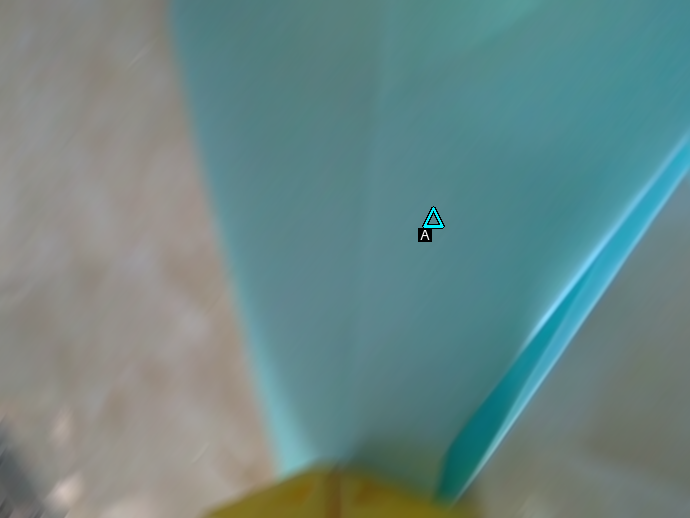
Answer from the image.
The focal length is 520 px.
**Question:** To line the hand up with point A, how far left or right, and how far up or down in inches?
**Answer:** 0.6 inches right, then 2.0 inches up.

